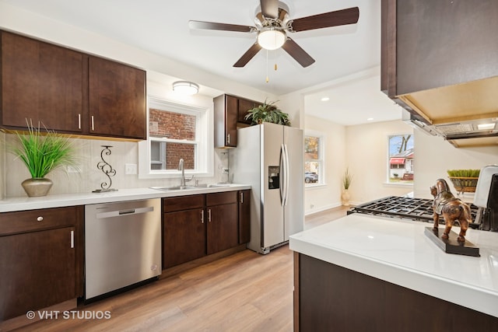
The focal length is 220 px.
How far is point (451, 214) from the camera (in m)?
0.71
